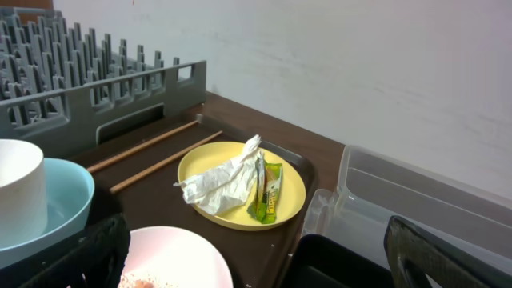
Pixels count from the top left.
The gap from the gripper tips to the plate @ (x=290, y=190) is around 29.2 cm.
